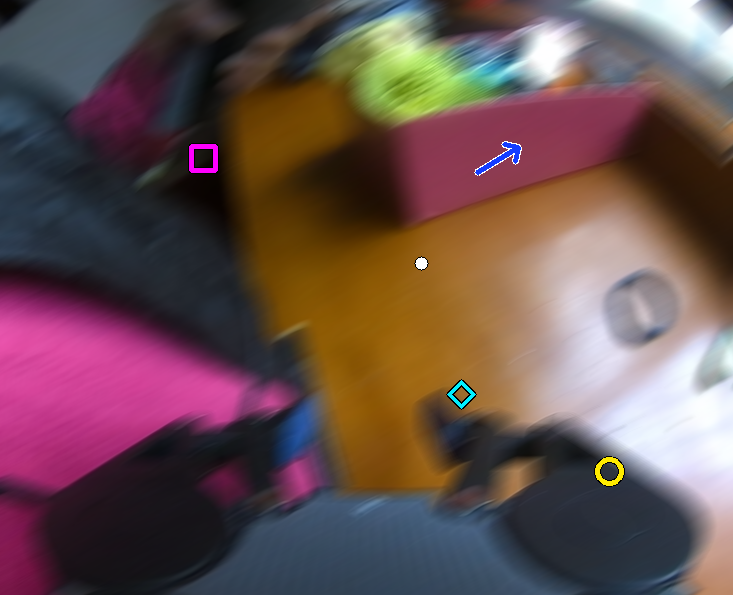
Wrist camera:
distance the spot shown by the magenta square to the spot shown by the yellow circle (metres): 1.368
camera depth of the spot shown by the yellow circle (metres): 0.056
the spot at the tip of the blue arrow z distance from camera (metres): 0.226
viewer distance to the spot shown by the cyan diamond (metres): 0.208
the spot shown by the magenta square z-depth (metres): 1.062
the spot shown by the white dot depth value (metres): 0.259
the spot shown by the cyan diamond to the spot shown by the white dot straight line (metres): 0.106
